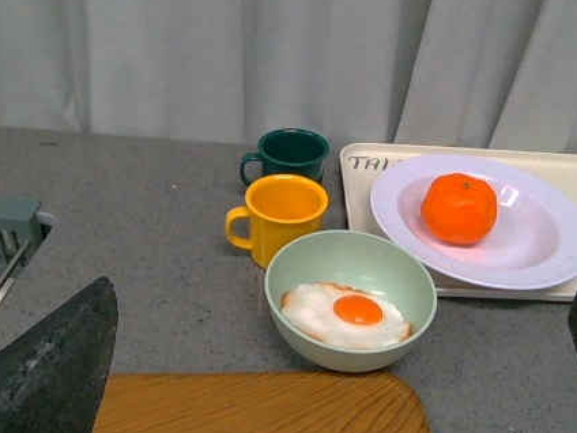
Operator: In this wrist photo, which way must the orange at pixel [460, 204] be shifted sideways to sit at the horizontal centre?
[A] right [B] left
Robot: B
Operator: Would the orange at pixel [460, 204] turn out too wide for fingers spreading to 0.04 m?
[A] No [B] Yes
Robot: B
